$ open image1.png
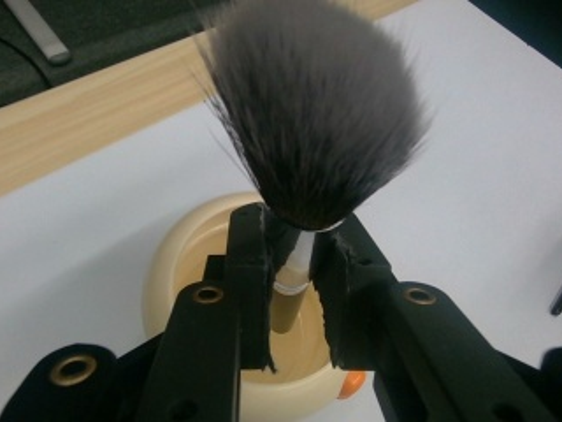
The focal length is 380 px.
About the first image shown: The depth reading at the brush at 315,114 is 6.8 cm.
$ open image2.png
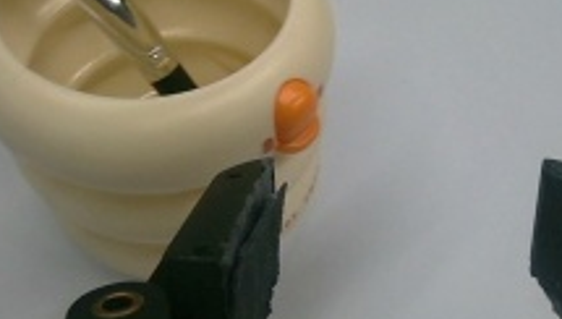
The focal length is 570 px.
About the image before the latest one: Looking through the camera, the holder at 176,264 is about 15.7 cm away.
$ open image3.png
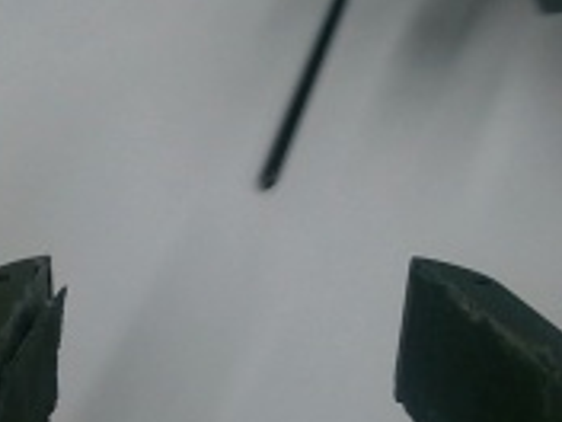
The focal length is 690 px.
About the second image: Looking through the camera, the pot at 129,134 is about 13.9 cm away.
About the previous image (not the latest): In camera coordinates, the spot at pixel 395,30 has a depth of 29.1 cm.
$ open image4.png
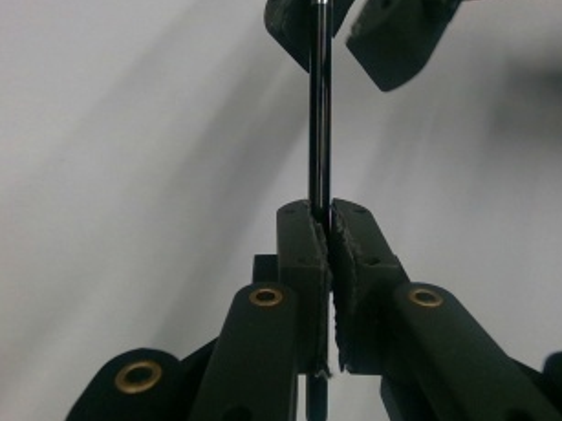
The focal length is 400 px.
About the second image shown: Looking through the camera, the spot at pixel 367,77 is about 27.3 cm away.
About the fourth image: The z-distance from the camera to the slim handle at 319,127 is 9.8 cm.
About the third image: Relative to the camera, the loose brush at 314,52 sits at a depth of 29.5 cm.
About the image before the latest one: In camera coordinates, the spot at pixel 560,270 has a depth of 26.2 cm.
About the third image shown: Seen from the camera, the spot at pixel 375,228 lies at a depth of 25.1 cm.
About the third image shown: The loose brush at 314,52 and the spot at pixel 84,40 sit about 9.3 cm from each other.
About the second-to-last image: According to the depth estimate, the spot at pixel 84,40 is 26.7 cm from the camera.
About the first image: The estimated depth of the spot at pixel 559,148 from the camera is 40.5 cm.
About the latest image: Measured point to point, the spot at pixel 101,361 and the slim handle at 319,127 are 13.8 cm apart.
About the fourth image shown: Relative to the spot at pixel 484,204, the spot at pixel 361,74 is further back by 4.6 cm.
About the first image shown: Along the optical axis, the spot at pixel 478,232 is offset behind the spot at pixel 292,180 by 25.4 cm.
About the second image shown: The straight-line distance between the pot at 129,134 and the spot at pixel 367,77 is 15.9 cm.
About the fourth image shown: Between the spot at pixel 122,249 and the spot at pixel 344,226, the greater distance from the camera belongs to the spot at pixel 122,249.
